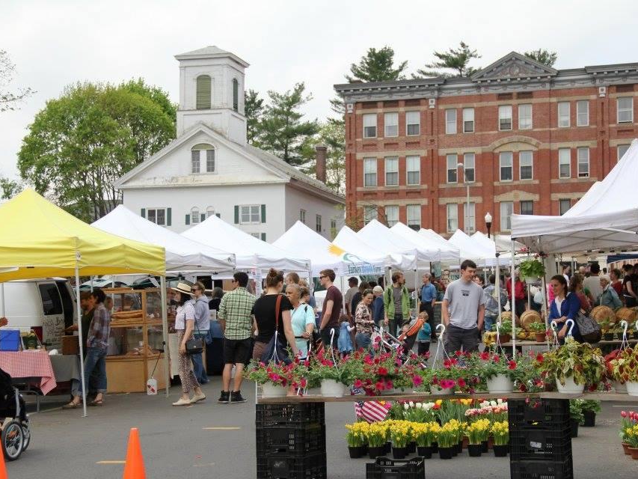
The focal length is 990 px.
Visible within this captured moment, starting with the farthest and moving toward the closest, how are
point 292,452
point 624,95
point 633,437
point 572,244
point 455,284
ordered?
point 624,95 → point 572,244 → point 455,284 → point 633,437 → point 292,452

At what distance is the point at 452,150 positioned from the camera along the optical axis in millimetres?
63490

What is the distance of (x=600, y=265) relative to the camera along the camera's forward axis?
6342 cm

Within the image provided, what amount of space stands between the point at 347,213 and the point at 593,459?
5547 cm

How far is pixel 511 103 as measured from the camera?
6234cm

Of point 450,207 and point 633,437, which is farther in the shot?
point 450,207

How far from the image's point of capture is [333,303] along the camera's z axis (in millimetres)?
17535

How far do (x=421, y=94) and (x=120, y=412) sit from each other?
167 ft

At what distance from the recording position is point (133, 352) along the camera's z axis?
59.7 feet

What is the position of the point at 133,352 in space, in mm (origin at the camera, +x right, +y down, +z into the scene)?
(-3430, 2095, 18203)

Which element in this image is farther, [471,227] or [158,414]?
[471,227]

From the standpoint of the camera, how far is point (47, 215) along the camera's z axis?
1568 cm

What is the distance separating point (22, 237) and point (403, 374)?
8.20m

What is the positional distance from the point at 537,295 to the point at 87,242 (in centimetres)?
1539

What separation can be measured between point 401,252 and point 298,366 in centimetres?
2164

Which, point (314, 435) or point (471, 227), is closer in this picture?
point (314, 435)

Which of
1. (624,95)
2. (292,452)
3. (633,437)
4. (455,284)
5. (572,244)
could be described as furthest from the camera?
(624,95)

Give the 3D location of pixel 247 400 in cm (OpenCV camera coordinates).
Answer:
(-120, 267, 1643)

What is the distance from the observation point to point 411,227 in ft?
212

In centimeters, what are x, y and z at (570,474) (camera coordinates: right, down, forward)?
(210, 197, 827)

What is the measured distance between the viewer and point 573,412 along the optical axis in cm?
1176

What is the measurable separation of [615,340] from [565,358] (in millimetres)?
8836

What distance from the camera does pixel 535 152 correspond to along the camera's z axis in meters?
62.3
